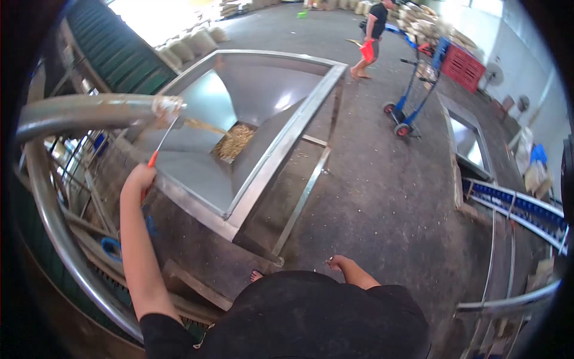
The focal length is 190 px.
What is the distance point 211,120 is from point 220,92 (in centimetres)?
19.7

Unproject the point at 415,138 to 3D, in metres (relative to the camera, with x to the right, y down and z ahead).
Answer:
(1.423, -0.494, 1.793)

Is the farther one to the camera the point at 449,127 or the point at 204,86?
the point at 449,127

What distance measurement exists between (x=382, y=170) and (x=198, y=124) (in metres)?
1.62

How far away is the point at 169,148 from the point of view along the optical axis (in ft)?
3.31

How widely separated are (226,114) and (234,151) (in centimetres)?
24.9

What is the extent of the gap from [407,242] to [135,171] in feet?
5.78

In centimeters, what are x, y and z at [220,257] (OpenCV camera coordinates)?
(-58.8, 60.2, 127.3)

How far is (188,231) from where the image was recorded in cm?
129.8

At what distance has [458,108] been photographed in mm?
1929

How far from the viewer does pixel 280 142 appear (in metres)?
0.54

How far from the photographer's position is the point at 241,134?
1063mm

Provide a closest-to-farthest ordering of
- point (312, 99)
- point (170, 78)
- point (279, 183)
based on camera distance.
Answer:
point (312, 99) → point (170, 78) → point (279, 183)

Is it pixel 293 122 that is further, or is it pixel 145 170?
pixel 293 122

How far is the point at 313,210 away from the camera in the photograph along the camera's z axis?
1527mm

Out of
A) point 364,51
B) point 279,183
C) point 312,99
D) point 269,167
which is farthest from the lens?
point 364,51

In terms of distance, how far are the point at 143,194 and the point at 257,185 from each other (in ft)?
1.00

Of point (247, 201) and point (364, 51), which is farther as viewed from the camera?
point (364, 51)

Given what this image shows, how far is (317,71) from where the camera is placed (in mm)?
1025

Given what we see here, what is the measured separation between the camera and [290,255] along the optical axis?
133.7cm

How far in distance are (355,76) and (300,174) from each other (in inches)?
66.20

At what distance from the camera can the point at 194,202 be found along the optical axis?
0.46 m

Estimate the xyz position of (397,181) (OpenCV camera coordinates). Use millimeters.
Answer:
(994, 7, 1592)
